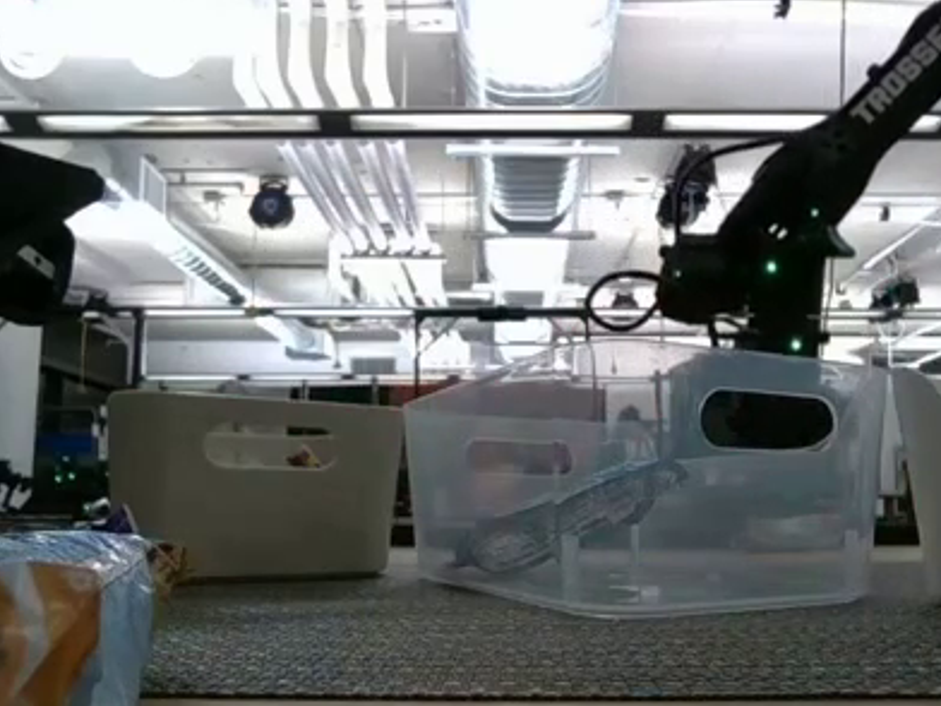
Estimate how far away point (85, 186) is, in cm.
36.0
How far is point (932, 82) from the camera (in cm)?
54.9
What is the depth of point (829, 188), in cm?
58.6
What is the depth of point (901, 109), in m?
0.56
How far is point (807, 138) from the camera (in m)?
0.59
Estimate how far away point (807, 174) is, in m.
0.58
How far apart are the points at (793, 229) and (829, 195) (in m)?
0.04
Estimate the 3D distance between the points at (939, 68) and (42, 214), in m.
0.56
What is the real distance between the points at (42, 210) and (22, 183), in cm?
1.3
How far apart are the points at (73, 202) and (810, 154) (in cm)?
49.0
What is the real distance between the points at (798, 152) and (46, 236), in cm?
51.5
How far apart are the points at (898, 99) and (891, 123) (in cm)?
1.8
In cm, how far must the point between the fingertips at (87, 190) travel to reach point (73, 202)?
0.9
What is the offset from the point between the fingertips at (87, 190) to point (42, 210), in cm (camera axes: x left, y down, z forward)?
1.8, 1.0, -0.5
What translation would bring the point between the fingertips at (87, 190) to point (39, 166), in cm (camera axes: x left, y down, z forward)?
1.9, -0.9, -0.5
